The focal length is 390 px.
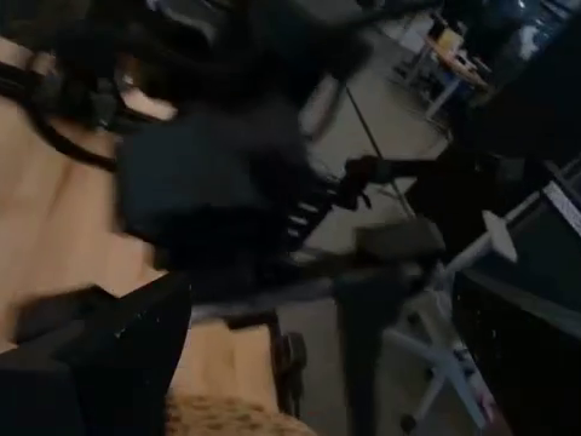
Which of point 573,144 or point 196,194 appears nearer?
point 196,194

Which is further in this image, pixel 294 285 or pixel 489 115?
pixel 489 115

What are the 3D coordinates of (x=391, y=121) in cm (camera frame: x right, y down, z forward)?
(114.6, -108.9, 444.2)

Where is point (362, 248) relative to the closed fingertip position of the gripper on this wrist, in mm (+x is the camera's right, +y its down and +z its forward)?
(23, -6, 74)

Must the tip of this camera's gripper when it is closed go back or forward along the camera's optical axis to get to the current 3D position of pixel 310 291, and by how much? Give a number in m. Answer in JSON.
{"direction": "forward", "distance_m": 0.078}

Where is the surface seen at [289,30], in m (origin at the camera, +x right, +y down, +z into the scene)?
(0.000, -0.080, 0.168)

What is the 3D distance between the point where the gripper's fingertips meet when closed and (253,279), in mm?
79

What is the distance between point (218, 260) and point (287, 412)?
16.55 inches

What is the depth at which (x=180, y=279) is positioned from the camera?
9.8 centimetres

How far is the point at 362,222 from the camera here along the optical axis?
8.751ft

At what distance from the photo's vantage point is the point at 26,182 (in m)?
0.573

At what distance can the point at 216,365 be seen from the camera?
0.524 meters

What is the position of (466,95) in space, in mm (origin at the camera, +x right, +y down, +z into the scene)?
(2249, -1567, 4985)

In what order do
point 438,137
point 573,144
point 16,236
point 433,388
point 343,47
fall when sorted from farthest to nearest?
1. point 438,137
2. point 573,144
3. point 433,388
4. point 16,236
5. point 343,47

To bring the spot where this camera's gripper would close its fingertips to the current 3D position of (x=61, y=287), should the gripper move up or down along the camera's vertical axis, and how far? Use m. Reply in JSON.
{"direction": "down", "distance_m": 0.068}

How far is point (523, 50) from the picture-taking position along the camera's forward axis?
4.741 metres

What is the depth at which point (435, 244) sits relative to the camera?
0.588 feet

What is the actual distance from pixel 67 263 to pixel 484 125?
2.642 meters

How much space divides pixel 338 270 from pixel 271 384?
418mm

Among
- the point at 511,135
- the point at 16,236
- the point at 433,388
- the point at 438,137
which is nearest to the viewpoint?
the point at 16,236

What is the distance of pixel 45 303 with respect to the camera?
17.1 centimetres

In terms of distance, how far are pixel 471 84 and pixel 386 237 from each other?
17.743ft

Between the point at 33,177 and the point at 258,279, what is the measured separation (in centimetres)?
55.4

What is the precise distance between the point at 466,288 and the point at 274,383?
1.652 ft

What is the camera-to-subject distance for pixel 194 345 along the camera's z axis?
52.8 cm

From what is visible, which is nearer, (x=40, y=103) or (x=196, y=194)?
(x=196, y=194)

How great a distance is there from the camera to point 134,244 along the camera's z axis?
1.945ft
